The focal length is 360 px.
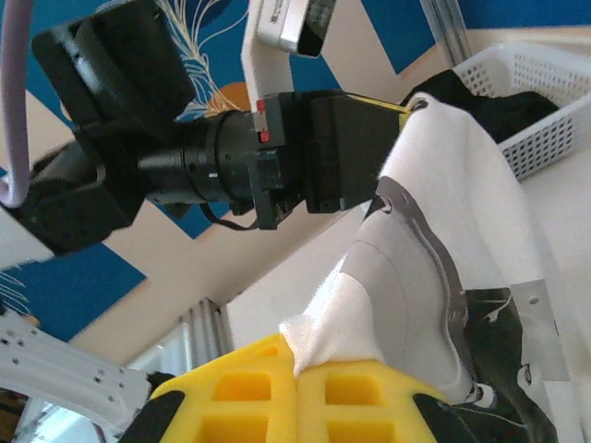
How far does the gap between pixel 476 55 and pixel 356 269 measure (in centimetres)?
68.6

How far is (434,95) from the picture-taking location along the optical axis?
62.7 cm

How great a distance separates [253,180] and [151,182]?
8.9 centimetres

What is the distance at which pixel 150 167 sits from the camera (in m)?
0.227

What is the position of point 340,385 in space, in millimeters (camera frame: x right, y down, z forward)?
(9, 33, 72)

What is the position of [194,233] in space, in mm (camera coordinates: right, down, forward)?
(-197, 23, 720)

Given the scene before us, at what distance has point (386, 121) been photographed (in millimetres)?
172

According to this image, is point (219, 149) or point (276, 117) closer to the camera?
point (276, 117)

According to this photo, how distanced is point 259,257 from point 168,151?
1.915ft

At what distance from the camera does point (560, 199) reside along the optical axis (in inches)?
18.67

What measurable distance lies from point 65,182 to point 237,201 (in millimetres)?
107

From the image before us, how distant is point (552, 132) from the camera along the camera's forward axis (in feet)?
1.512

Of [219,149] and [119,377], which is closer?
[219,149]

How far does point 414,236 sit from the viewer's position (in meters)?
0.108

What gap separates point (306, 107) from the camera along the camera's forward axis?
0.184 metres

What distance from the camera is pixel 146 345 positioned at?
0.802 metres

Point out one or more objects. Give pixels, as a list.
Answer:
- shirt [462, 184]

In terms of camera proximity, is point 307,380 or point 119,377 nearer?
point 307,380
